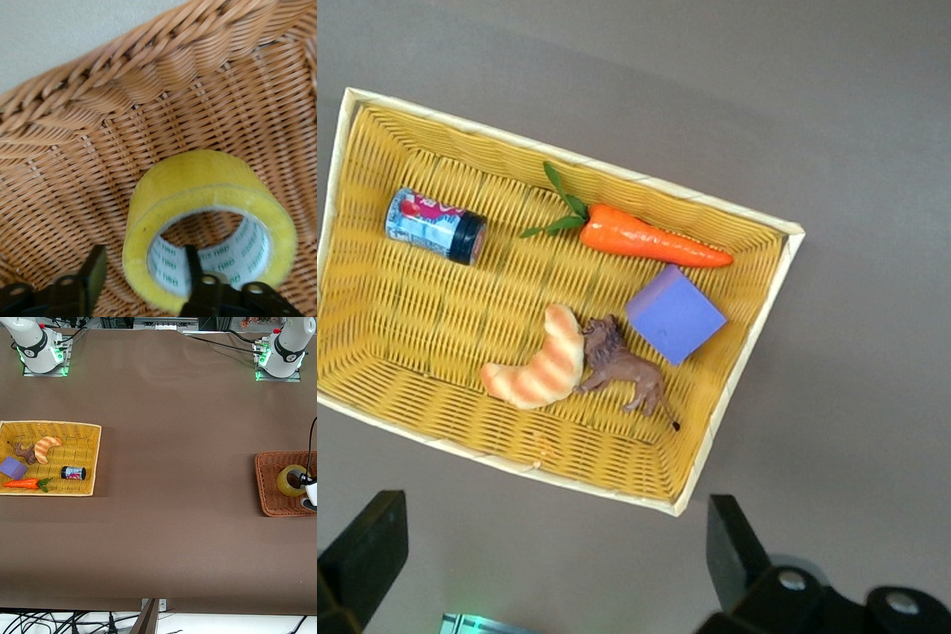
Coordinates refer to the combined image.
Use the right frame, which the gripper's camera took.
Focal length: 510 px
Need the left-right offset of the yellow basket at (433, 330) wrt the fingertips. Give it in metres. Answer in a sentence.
Measured left/right from the fingertips, the yellow basket at (433, 330) sits 0.150 meters to the left.

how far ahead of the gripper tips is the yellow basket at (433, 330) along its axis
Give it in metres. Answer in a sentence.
The forward distance from the fingertips along the approach axis to the yellow basket at (433, 330) is 0.356 meters.

